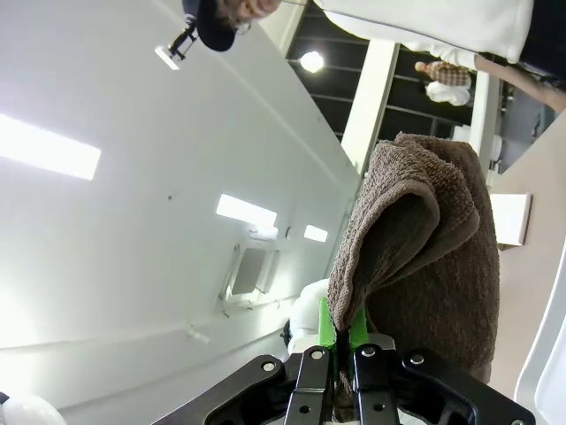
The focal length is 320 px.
Q: Which of these two is further from the camera: point [70, 381], point [126, 381]?
A: I'd go with point [126, 381].
Q: Point [26, 109] is how far from the camera? Roughly is fine.
A: Looks like 1.1 m.
Q: What's the distance from my viewpoint to point [513, 149]? Roughly is fine.
A: Point [513, 149] sits about 3.1 m away.
